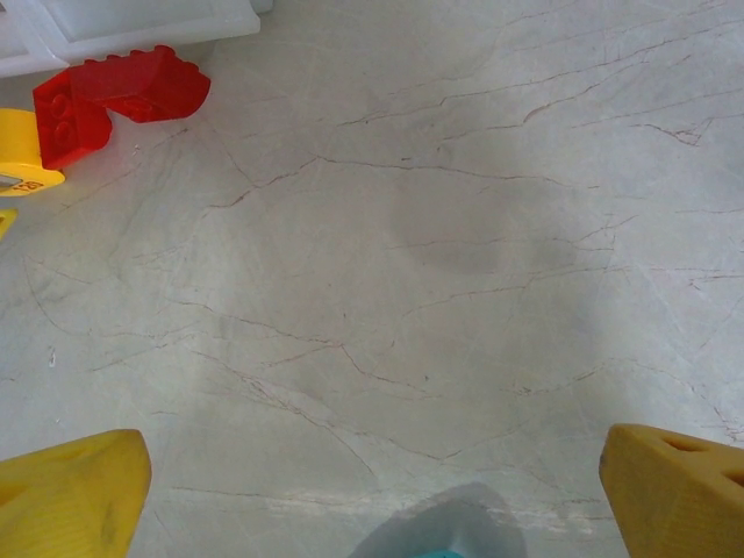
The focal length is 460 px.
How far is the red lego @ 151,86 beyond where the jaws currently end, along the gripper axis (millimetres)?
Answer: 163
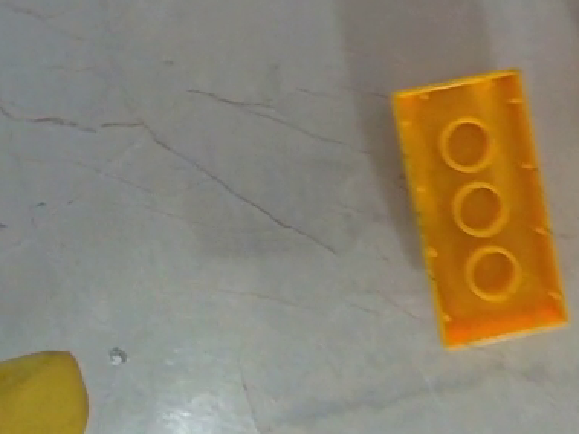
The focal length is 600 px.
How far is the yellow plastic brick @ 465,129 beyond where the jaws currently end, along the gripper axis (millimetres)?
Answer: 66
